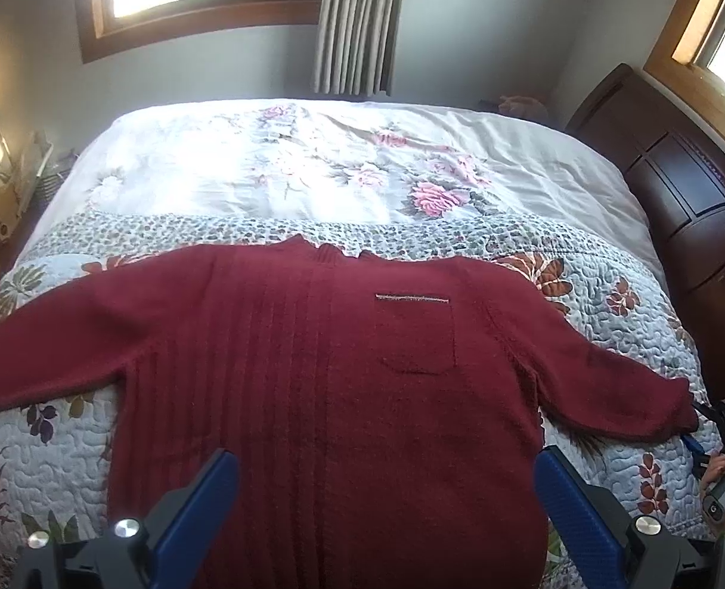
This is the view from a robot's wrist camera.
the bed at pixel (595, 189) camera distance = 92.2 cm
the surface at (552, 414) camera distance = 42.4 cm
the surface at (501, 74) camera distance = 163.7 cm
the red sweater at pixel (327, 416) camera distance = 32.4 cm
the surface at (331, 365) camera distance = 35.4 cm
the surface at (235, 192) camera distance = 88.5 cm
